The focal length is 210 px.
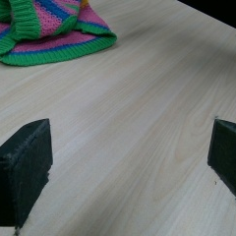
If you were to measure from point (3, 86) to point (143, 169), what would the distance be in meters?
0.15

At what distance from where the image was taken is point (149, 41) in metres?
0.31

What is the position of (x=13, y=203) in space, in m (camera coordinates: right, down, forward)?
(-0.032, 0.026, 0.064)

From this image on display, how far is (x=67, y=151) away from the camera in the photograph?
0.17 metres

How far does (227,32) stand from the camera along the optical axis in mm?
390

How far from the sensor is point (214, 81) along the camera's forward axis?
279mm

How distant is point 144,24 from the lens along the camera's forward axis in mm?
341

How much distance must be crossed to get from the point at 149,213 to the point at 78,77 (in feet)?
0.48

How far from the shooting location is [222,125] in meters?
0.09

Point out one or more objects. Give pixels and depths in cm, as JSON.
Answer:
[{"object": "hat", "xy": [34, 29], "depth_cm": 22.2}]

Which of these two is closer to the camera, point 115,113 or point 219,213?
point 219,213

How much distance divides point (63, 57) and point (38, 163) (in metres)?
0.18

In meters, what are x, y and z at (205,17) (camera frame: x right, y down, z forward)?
(0.168, -0.196, 0.416)

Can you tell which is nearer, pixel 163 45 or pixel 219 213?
pixel 219 213

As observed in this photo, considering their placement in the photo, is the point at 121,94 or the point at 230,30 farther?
the point at 230,30

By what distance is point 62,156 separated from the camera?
164 millimetres

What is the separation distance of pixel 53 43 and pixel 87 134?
12.9 cm

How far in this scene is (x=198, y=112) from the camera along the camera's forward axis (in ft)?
0.76
